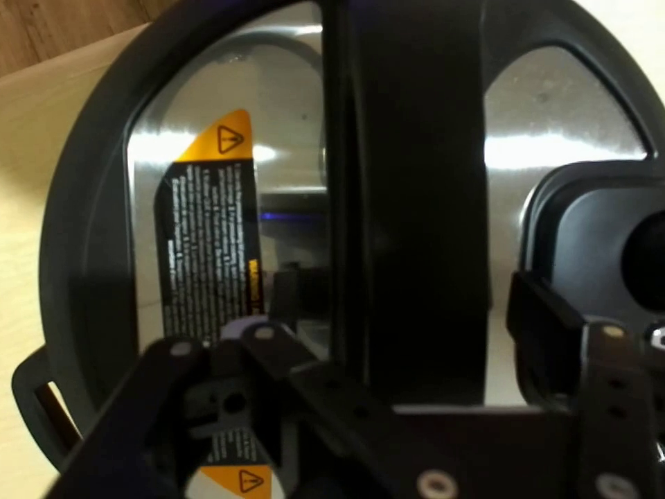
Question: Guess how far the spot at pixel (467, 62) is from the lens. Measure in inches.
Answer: About 5.2 inches.

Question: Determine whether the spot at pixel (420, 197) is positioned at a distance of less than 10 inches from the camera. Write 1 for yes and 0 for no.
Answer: 1

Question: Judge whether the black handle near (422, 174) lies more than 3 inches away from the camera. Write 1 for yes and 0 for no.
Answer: 1

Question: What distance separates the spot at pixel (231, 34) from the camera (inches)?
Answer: About 6.5 inches.

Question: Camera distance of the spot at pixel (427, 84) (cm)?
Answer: About 13.2 centimetres.

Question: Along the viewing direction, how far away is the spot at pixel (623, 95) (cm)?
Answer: About 18.5 centimetres.

